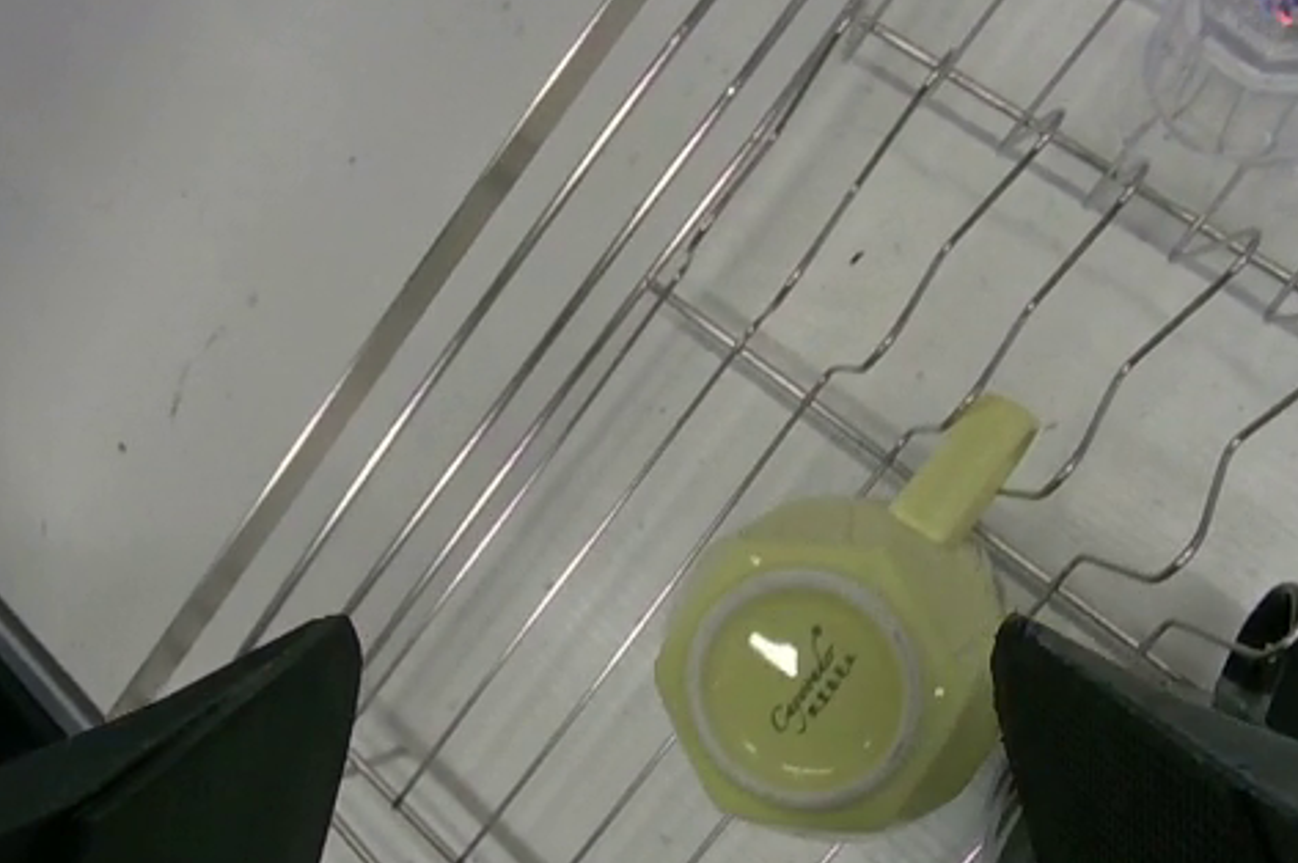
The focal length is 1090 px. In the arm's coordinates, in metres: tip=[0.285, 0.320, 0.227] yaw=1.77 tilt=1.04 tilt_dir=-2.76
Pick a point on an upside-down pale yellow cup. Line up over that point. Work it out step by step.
Upside-down pale yellow cup: pixel (834, 669)
Spot straight below the gripper: (778, 612)
Gap right in the image ≈ 0.010 m
Gap up in the image ≈ -0.011 m
Image right, in the arm's axes = (cos(yaw), sin(yaw)) = (cos(1.77), sin(1.77)) = (-0.198, 0.980)
Image up, in the arm's axes = (-sin(yaw), cos(yaw)) = (-0.980, -0.198)
Move = gap right × image right + gap up × image up = 0.010 × (-0.198, 0.980) + (-0.011) × (-0.980, -0.198) = (0.009, 0.012) m
Target = tip + move = (0.285, 0.320) + (0.009, 0.012) = (0.294, 0.332) m
Distance to move = √(0.009² + 0.012²) = 0.015 m
Lined up before the move (within 0.02 m)? 0.015 < 0.02, so yes
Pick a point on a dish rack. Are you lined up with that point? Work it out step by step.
Dish rack: pixel (603, 298)
Spot straight below the gripper: (778, 612)
Gap right in the image ≈ -0.093 m
Gap up in the image ≈ 0.115 m
Image right, in the arm's axes = (cos(yaw), sin(yaw)) = (cos(1.77), sin(1.77)) = (-0.198, 0.980)
Image up, in the arm's axes = (-sin(yaw), cos(yaw)) = (-0.980, -0.198)
Move = gap right × image right + gap up × image up = -0.093 × (-0.198, 0.980) + 0.115 × (-0.980, -0.198) = (-0.094, -0.114) m
Target = tip + move = (0.285, 0.320) + (-0.094, -0.114) = (0.191, 0.206) m
Distance to move = √((-0.094)² + (-0.114)²) = 0.148 m
Lined up (within 0.02 m)? 0.148 ≥ 0.02, so no
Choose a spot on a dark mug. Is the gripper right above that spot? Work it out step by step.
Dark mug: pixel (1293, 636)
Spot straight below the gripper: (778, 612)
Gap right in the image ≈ 0.104 m
Gap up in the image ≈ -0.006 m
Image right, in the arm's axes = (cos(yaw), sin(yaw)) = (cos(1.77), sin(1.77)) = (-0.198, 0.980)
Image up, in the arm's axes = (-sin(yaw), cos(yaw)) = (-0.980, -0.198)
Move = gap right × image right + gap up × image up = 0.104 × (-0.198, 0.980) + (-0.006) × (-0.980, -0.198) = (-0.015, 0.103) m
Target = tip + move = (0.285, 0.320) + (-0.015, 0.103) = (0.270, 0.423) m
Distance to move = √((-0.015)² + 0.103²) = 0.104 m
Lined up (within 0.02 m)? 0.104 ≥ 0.02, so no
